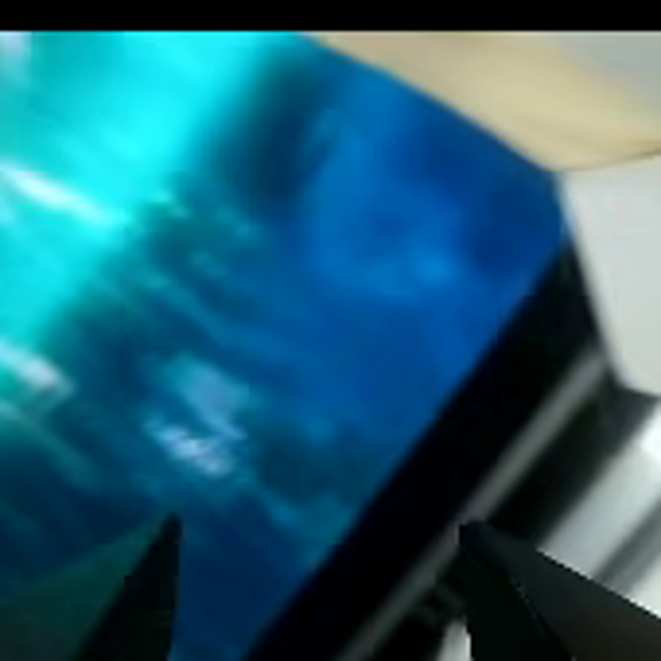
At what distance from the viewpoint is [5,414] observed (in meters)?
0.541

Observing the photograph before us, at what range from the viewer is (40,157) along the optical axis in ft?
1.736

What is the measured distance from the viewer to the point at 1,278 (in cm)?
53.8

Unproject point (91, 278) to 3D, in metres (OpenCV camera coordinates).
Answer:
(-0.144, -0.032, 0.531)

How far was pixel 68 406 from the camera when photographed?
0.536 m

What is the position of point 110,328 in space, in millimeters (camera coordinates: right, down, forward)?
(-132, -2, 531)

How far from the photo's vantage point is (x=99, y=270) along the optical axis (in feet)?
1.740

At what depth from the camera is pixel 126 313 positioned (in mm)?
530

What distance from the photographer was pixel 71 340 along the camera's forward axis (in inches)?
21.03

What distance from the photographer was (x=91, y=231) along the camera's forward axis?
0.530 meters

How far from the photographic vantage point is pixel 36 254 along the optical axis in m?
0.534
